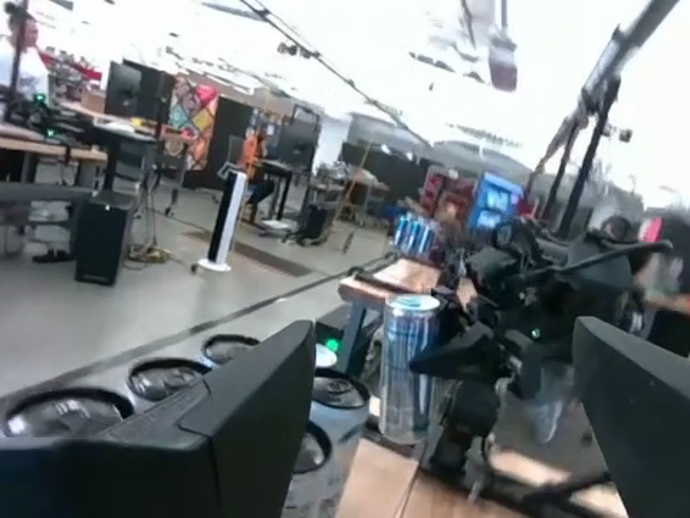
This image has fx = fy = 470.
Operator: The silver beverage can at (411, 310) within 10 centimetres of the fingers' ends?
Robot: No
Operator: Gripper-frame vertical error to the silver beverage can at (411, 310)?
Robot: Down: 13.8 centimetres
